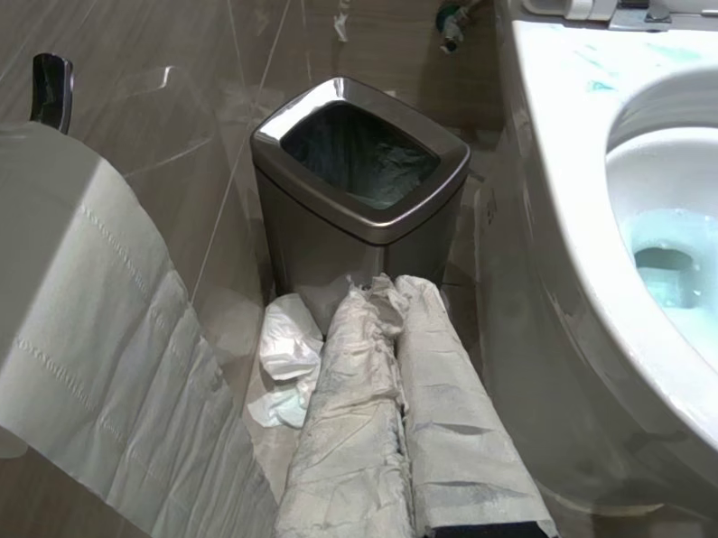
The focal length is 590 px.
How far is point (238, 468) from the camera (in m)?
0.404
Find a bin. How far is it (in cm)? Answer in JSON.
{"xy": [359, 165], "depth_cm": 79.1}
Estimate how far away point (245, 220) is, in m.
0.773
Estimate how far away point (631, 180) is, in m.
0.607
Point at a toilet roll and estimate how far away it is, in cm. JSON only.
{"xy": [23, 326], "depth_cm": 19.3}
